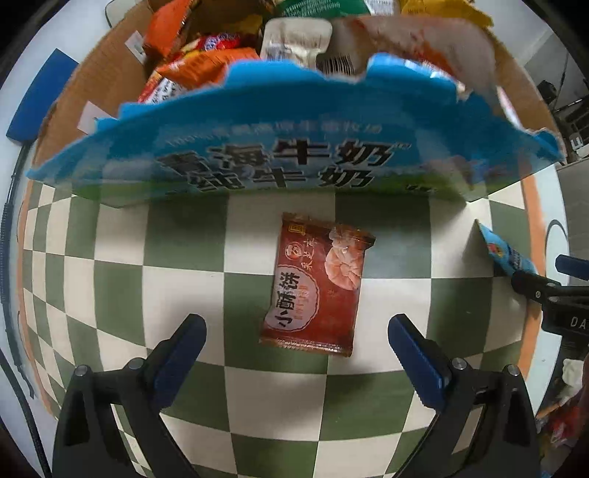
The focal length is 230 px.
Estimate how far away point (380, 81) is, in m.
0.053
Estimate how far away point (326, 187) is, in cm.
15.6
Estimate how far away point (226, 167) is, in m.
0.119
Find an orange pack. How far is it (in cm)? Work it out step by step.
Pixel: (320, 261)
Opposite edges: (304, 350), (329, 222)
Span in pixels = sqrt((329 - 304)**2 + (350 - 222)**2) = 130 px
Real span ~ 9.6 cm
Depth = focal length * real span / span in pixels = 230 * 9.6 / 130 = 17.0 cm
